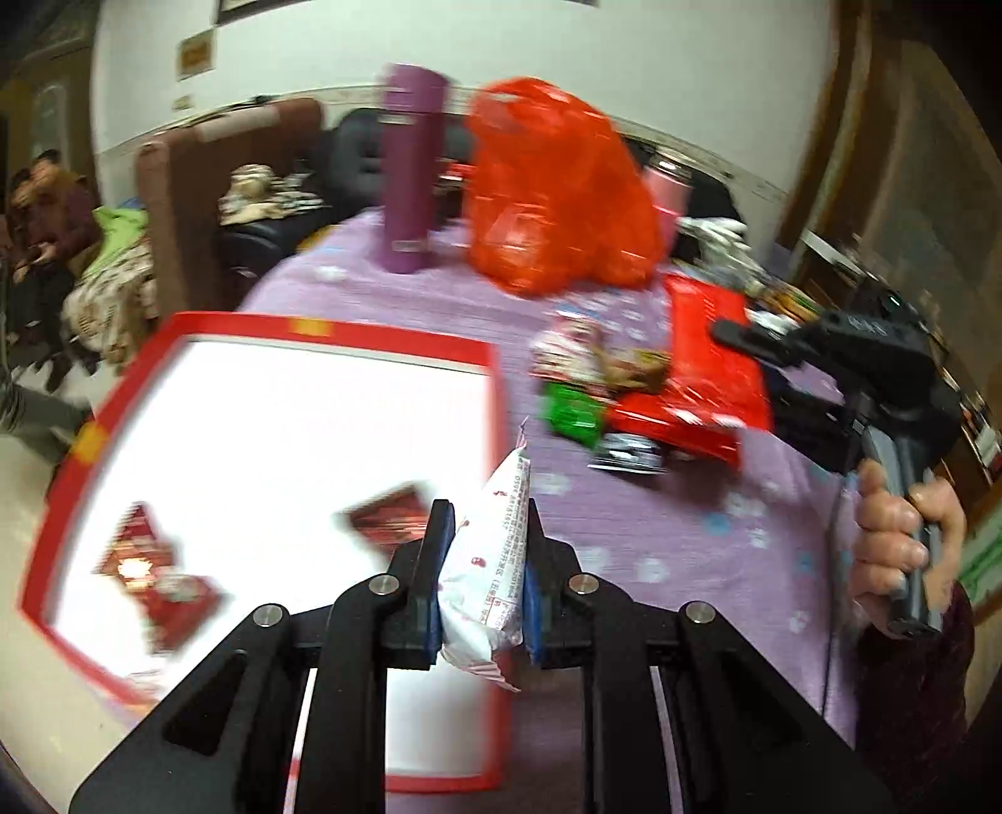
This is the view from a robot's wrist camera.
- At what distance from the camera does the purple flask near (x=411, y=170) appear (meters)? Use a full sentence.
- Measured from the camera, the purple flask near (x=411, y=170) is 0.316 meters away.
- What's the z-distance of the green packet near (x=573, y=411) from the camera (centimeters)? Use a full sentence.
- Looking through the camera, the green packet near (x=573, y=411) is about 26.1 centimeters away.
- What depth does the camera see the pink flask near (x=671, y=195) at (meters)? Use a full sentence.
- Relative to the camera, the pink flask near (x=671, y=195) sits at a depth of 0.462 meters.
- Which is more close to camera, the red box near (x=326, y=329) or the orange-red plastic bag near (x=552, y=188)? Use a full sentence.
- Depth-wise, of the red box near (x=326, y=329) and the orange-red plastic bag near (x=552, y=188), the nearer is the red box.
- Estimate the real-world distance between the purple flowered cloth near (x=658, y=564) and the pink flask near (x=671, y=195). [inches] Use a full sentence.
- distance from the purple flowered cloth near (x=658, y=564) to the pink flask near (x=671, y=195) is roughly 20.4 inches
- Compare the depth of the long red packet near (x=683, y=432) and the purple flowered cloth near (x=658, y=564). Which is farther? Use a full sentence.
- For the long red packet near (x=683, y=432) versus the purple flowered cloth near (x=658, y=564), the deeper object is the long red packet.
